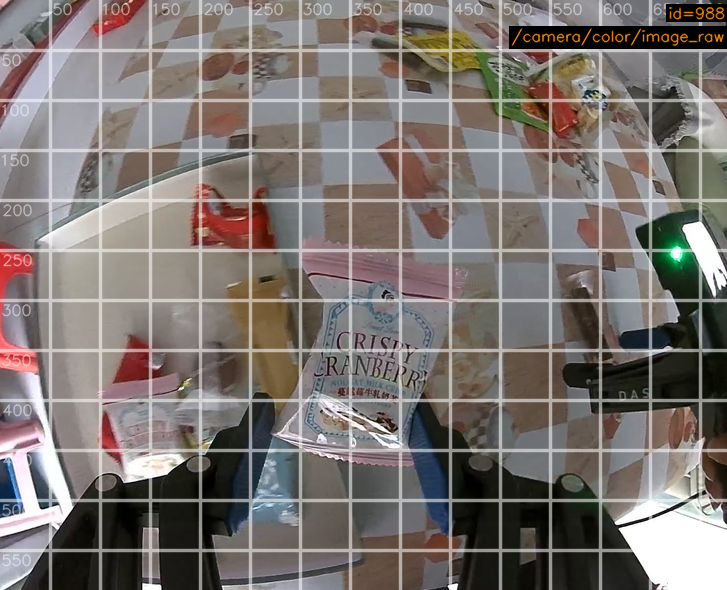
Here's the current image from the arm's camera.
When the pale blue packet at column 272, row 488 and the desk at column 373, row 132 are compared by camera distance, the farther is the desk.
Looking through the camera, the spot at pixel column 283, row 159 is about 24.3 cm away.
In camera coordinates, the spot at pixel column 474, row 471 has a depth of 7.0 cm.
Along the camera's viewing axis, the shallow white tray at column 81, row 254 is 20.1 cm out.
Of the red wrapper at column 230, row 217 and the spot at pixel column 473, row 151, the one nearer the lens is the red wrapper at column 230, row 217.
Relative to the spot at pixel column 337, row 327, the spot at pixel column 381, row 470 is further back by 9.9 cm.
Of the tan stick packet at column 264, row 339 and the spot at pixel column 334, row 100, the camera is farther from the spot at pixel column 334, row 100.
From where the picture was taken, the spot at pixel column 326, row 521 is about 18.4 cm away.
